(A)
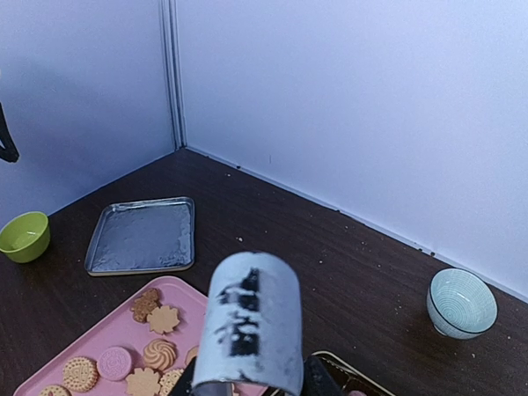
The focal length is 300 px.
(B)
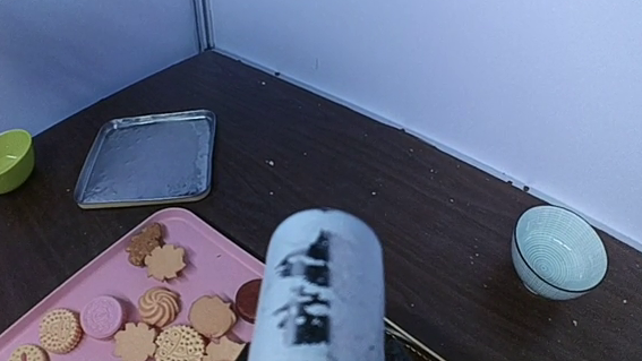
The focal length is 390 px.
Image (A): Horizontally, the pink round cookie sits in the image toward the left.
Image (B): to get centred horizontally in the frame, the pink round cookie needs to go right.
